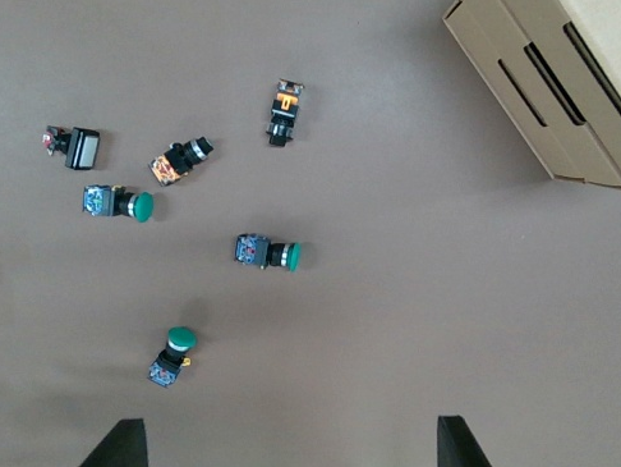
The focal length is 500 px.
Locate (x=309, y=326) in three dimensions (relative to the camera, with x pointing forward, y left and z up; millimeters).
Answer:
(668, 1, -126)

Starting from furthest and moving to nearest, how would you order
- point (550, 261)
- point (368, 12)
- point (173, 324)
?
1. point (173, 324)
2. point (550, 261)
3. point (368, 12)

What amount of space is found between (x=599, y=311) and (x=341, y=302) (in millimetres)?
346

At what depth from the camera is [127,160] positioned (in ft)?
2.098

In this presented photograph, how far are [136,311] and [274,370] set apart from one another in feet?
0.671

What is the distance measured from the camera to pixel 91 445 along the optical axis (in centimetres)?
71.7

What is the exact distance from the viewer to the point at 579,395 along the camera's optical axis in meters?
0.666

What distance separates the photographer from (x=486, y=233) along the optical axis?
63.3 cm

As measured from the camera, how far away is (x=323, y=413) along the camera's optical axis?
2.263ft

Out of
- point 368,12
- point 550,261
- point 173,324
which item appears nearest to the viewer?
point 368,12

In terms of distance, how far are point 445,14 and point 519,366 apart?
46.4 cm

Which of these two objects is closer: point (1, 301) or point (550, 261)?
point (550, 261)

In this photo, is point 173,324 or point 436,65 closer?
point 436,65

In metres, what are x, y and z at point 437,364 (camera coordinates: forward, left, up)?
(0.668, -0.174, -0.179)

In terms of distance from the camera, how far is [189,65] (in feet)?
2.016

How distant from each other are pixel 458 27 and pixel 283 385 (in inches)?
19.97

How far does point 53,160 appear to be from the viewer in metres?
0.644

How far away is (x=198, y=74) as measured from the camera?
0.616 meters

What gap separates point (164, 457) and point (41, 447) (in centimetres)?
18.1

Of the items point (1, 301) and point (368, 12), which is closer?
point (368, 12)

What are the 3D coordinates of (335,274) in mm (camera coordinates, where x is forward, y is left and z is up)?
(653, -33, -54)

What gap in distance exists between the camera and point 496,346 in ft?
2.164

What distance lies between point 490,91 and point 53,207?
1.894 ft
